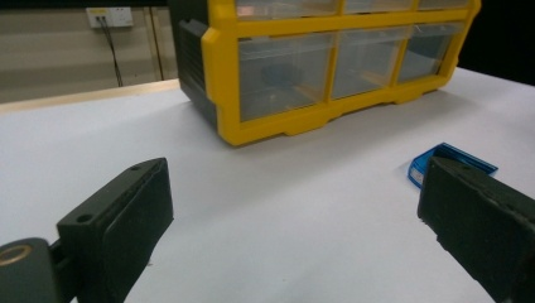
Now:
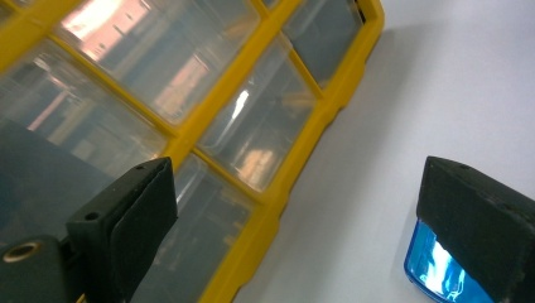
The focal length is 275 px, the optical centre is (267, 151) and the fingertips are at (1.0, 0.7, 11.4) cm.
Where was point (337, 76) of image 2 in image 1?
[405, 84]
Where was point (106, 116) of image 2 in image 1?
out of view
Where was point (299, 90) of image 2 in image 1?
[381, 72]
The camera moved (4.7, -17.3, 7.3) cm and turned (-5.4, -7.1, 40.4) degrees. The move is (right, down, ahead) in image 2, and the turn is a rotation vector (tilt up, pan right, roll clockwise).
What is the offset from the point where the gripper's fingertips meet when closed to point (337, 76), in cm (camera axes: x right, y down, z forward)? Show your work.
In image 1: (405, 84)
Lens distortion: small
Without the rotation = (405, 84) rotated by (5.4, 7.1, -40.4) degrees = (359, -42)
Disparity in y = -42 − 76 = -118 px
Pixels from centre = -42 − 151 = -193 px
Depth = (focal length × move down − pixels from centre × move ahead) ÷ disparity = (275 × (-17.3) − (-193) × 7.3) ÷ (-118) = (-4757.5 − (-1408.9)) ÷ (-118) = -3348.6 ÷ (-118) = 28.4 cm
Right of the camera = (x − centre x) × depth ÷ focal length = (337 − 267) × 28.4 ÷ 275 = 7.2 cm
Down from the camera = (y − centre y) × depth ÷ focal length = (76 − 151) × 28.4 ÷ 275 = -7.7 cm
Offset = (right, down, depth) − fingertips = (7.2, -7.7, 28.4) − (1.0, 0.7, 11.4) = (6.2, -8.4, 17.0) cm
Is that point where the fingertips would close? no
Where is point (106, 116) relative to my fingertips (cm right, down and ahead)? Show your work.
In image 1: out of view, so can't triangulate
Estimated depth ≈ 15.7 cm
Right of the camera = (x − centre x) × depth ÷ focal length = (106 − 267) × 15.7 ÷ 275 = -9.2 cm
Down from the camera = (y − centre y) × depth ÷ focal length = (116 − 151) × 15.7 ÷ 275 = -2.0 cm
Offset = (right, down, depth) − fingertips = (-9.2, -2.0, 15.7) − (1.0, 0.7, 11.4) = (-10.2, -2.7, 4.3) cm
Is that point where the fingertips would close? no
